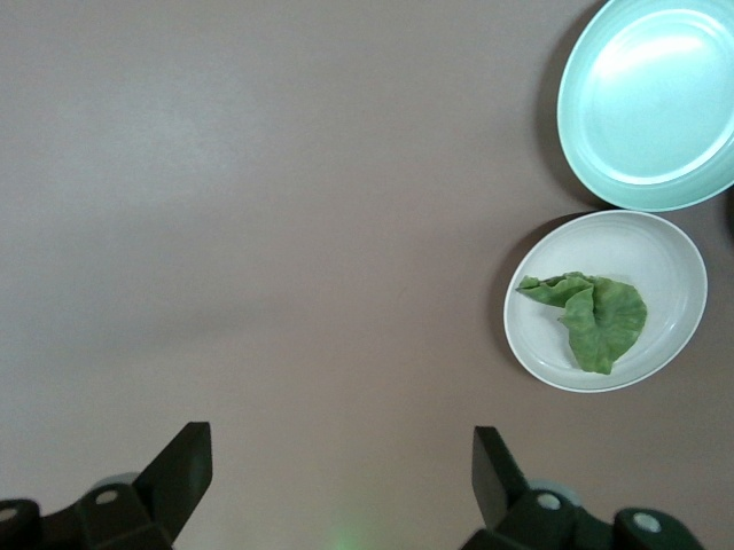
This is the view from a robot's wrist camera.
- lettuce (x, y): (591, 315)
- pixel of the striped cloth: striped cloth not found
